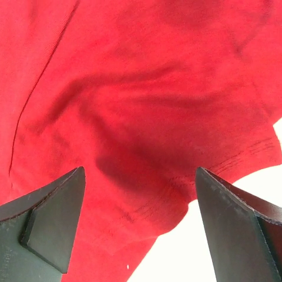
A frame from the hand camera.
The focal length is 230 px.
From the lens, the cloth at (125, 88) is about 0.158m away.
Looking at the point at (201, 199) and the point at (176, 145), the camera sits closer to the point at (201, 199).
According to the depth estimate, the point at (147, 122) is 0.161m from the camera.
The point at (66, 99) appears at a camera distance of 0.165m.
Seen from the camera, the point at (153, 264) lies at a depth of 0.215m.
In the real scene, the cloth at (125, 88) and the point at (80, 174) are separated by 0.065m, point to point.
